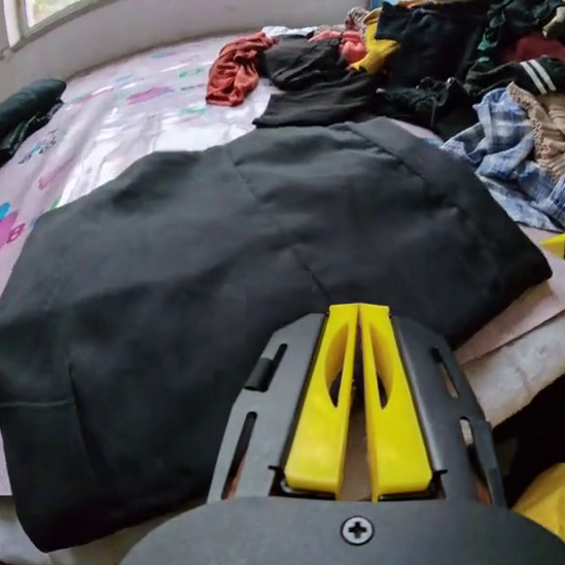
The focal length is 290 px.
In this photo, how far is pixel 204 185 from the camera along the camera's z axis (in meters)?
0.417

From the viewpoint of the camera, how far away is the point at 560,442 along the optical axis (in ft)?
1.114

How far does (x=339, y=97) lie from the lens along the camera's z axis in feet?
2.169

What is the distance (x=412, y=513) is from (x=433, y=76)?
1.078m

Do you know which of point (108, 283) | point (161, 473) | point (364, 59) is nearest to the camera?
point (161, 473)

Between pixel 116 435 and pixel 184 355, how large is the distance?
0.297 ft

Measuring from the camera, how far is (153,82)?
1021mm

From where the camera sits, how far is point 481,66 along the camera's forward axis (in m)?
0.602

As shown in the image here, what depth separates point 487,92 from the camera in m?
0.530

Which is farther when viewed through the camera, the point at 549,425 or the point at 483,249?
the point at 549,425

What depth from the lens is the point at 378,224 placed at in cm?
34.5

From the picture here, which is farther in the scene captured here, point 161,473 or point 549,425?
point 549,425

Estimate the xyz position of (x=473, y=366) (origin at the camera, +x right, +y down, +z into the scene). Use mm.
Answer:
(205, 90, 258)

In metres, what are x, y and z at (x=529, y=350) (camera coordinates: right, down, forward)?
(0.301, 0.079, 0.262)

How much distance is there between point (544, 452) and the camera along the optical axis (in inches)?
13.68

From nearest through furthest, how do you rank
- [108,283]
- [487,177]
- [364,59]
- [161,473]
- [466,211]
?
[161,473] → [108,283] → [466,211] → [487,177] → [364,59]

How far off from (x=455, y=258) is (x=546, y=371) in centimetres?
19.2

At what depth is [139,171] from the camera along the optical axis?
442 millimetres

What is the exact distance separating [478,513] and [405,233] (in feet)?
1.111

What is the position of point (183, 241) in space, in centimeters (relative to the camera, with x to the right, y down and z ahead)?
(-11.6, -4.9, 33.4)

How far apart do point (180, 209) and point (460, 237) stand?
0.371 meters

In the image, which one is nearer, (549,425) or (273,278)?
(273,278)

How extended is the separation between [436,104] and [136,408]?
2.764 feet
